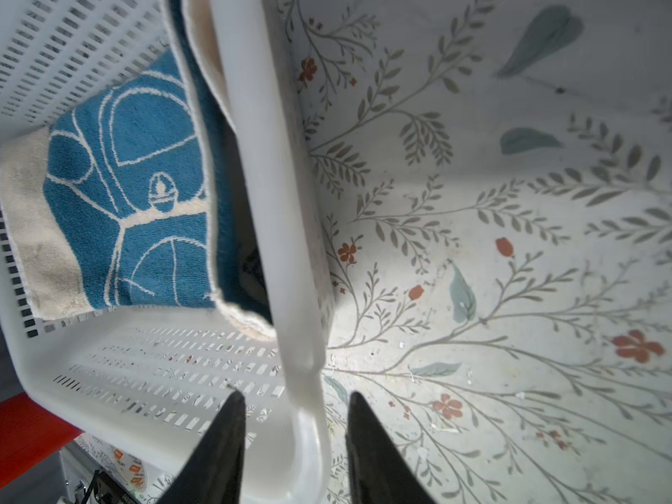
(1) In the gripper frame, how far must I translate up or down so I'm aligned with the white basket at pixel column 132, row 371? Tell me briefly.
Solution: It's 91 mm down in the gripper's frame.
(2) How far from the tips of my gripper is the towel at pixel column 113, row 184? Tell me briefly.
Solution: 243 mm in a straight line.
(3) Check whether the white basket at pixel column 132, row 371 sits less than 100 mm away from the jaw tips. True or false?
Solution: false
